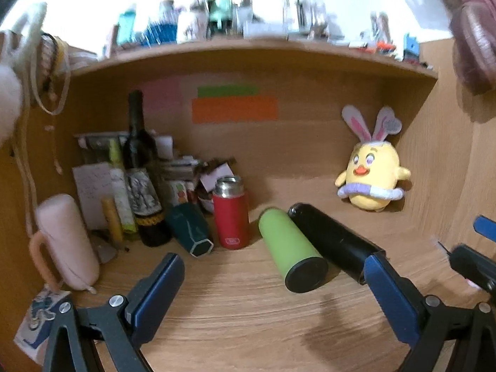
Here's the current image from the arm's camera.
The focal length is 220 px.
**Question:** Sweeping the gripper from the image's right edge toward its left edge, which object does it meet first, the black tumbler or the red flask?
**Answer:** the black tumbler

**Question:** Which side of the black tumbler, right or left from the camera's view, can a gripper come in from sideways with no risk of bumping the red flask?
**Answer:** right

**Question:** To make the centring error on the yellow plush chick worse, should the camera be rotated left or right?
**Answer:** left

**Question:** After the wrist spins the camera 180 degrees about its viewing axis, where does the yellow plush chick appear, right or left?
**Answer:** left

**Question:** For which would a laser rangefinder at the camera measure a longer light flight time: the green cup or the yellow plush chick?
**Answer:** the yellow plush chick

